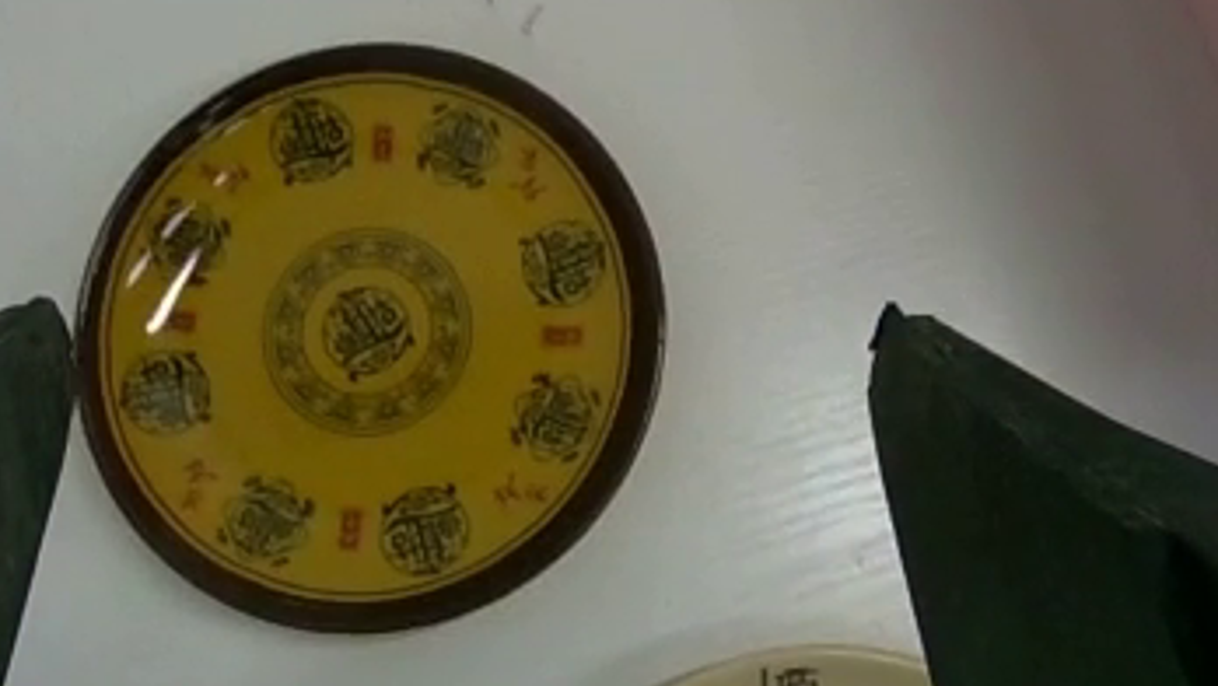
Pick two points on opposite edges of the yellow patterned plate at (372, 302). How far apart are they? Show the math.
Real span ~ 14.9 cm
Edges: (371, 47), (371, 628)
Span in the image = 628 - 47 = 581 px
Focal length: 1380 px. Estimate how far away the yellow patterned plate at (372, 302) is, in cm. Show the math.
Depth = focal length * real span / span in the image = 1380 * 14.9 / 581 = 35.4 cm
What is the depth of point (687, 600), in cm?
33.5
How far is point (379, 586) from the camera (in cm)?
33.7
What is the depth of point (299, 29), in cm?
39.0
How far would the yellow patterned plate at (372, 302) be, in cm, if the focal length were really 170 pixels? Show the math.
Depth = focal length * real span / span in the image = 170 * 14.9 / 581 = 4.4 cm
